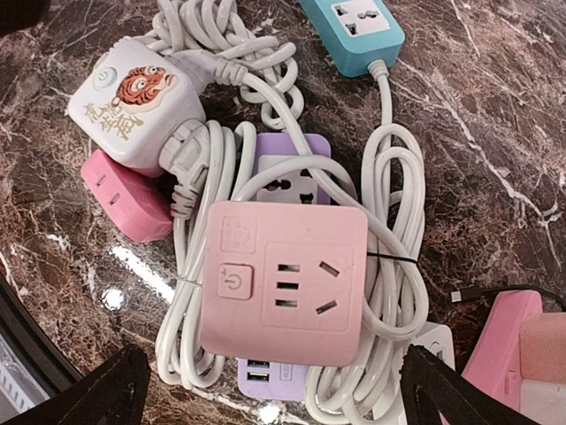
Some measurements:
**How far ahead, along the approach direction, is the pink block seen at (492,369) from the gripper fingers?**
1.8 centimeters

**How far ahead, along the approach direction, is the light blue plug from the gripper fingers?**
14.9 centimeters

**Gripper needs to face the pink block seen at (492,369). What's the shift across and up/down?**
right 13.0 centimeters, down 5.5 centimeters

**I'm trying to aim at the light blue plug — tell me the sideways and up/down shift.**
right 5.7 centimeters, up 12.2 centimeters

